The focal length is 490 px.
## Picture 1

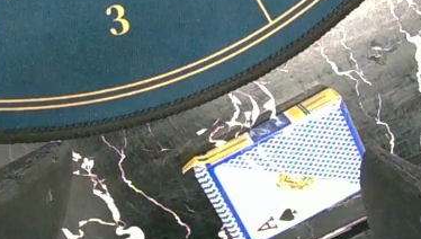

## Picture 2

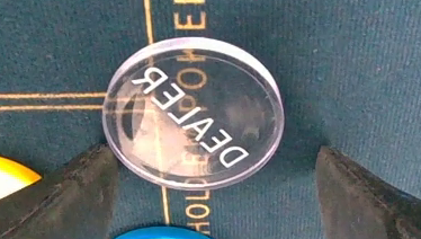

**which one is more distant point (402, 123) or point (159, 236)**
Point (159, 236)

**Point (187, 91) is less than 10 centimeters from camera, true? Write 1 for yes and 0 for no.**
0

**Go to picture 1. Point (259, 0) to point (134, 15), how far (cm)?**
Around 7 centimeters

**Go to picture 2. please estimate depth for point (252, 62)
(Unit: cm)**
Around 13 centimeters

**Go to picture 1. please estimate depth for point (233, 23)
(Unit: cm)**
Around 28 centimeters

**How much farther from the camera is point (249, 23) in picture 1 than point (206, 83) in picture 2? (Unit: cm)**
15 centimeters

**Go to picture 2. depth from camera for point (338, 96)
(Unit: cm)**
Around 14 centimeters

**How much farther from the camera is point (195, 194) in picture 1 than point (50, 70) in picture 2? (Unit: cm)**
18 centimeters

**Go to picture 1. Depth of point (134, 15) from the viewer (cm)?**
Around 27 centimeters

